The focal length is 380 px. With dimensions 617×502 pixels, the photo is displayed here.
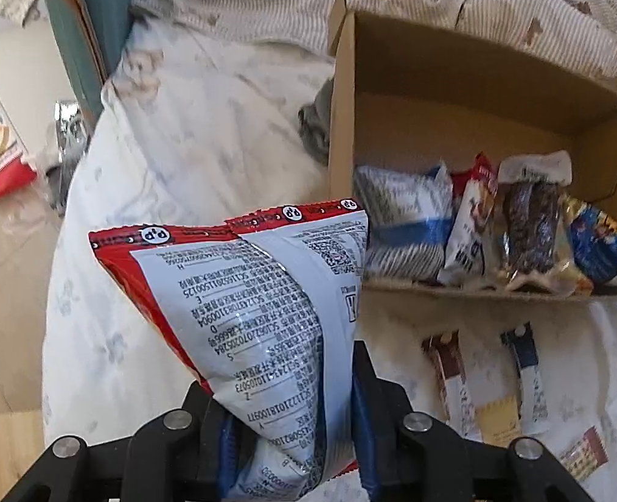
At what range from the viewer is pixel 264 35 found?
0.47m

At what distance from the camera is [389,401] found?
0.09 meters

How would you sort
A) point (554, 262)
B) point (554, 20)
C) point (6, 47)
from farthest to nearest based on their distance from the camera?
point (6, 47)
point (554, 20)
point (554, 262)

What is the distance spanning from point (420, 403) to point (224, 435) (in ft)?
0.67

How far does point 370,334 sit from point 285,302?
190 millimetres

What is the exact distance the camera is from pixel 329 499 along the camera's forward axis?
19.8 cm

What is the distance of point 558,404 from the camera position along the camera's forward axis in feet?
0.79

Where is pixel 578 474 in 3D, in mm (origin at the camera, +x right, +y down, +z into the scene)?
(212, 172, 195)

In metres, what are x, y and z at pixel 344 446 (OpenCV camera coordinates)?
(0.010, 0.053, 0.092)

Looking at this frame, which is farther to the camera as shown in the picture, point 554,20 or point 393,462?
point 554,20

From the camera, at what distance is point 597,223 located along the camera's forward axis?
266 mm

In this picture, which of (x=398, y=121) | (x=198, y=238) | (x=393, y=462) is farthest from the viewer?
(x=398, y=121)

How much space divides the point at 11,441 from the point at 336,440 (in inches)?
26.37

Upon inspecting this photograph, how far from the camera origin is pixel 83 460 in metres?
0.06

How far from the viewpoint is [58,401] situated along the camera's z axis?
215mm

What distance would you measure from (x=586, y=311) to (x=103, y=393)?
0.42 m

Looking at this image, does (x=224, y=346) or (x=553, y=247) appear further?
(x=553, y=247)

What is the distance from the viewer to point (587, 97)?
25.0 centimetres

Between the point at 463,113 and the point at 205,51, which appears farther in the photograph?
the point at 205,51

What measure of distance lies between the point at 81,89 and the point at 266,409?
0.54 meters

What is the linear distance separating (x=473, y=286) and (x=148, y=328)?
25.2 centimetres

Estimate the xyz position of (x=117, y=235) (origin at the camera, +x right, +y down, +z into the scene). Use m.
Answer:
(-0.046, -0.004, 0.082)

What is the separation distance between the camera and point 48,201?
0.68 metres
